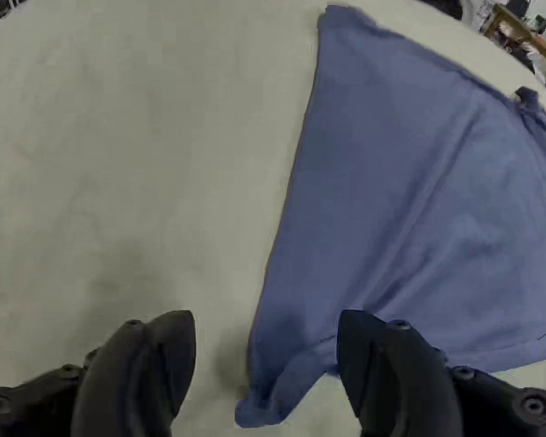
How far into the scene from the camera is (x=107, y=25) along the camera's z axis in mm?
222

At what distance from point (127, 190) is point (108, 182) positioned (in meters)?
0.018

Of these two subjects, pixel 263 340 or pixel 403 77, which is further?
pixel 403 77

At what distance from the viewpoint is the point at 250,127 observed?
0.193 m

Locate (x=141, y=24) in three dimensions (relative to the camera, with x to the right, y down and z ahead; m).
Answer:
(-0.166, -0.243, 0.230)

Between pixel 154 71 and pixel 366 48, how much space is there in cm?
27.2

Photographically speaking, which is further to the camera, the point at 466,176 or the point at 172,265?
the point at 466,176

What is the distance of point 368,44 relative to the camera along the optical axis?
28.9 cm

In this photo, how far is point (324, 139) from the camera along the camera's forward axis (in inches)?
7.91

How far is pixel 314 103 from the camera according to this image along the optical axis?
215 mm

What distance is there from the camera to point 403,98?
0.247 metres

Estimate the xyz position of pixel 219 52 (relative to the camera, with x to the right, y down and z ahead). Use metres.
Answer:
(-0.055, -0.173, 0.225)

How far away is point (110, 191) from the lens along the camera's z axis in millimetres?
155

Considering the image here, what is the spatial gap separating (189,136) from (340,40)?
0.251 meters

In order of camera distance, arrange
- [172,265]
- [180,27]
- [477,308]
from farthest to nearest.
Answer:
1. [180,27]
2. [477,308]
3. [172,265]

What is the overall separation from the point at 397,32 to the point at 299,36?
8.69 inches

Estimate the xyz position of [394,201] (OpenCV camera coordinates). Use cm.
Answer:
(10.0, -1.3, 19.5)

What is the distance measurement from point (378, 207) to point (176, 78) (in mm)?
211

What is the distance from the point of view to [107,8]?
0.797 ft

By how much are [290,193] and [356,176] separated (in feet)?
0.191

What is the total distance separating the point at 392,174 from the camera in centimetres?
20.2

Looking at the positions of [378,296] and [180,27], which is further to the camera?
[180,27]

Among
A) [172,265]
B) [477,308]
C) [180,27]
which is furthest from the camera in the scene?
[180,27]
